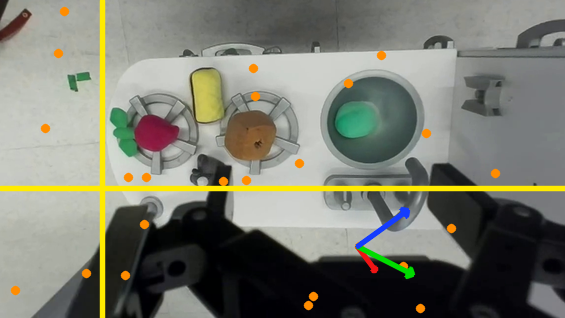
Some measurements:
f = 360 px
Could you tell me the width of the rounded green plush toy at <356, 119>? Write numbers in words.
Seven centimetres.

